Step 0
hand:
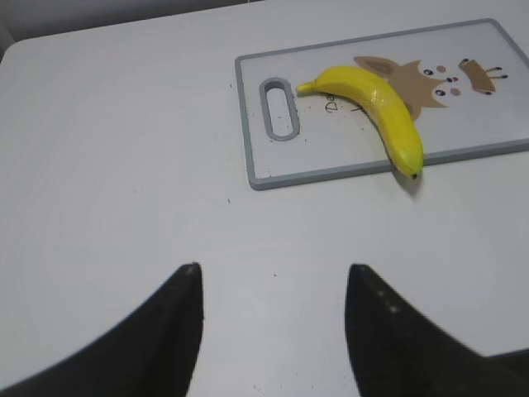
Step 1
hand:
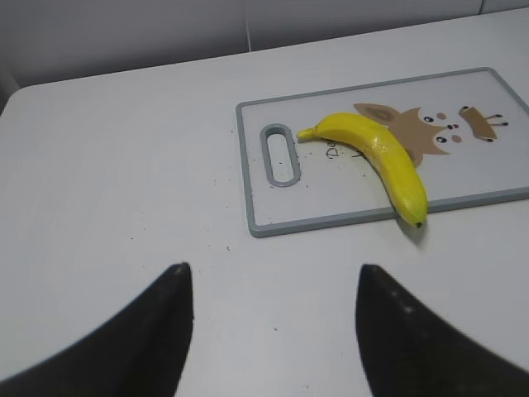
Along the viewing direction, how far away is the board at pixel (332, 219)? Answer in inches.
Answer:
I'd estimate 16.6 in.
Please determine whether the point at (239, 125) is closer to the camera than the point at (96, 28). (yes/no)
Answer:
Yes.
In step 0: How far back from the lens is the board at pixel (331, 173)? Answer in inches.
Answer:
It's 17.1 in away.
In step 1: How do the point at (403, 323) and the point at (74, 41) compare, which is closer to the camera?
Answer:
The point at (403, 323) is closer.
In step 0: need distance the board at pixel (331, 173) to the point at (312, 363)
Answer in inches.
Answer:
It comes to 7.5 in.
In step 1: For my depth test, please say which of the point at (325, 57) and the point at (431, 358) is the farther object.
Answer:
The point at (325, 57).
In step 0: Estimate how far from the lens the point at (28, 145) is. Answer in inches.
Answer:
20.3 in.
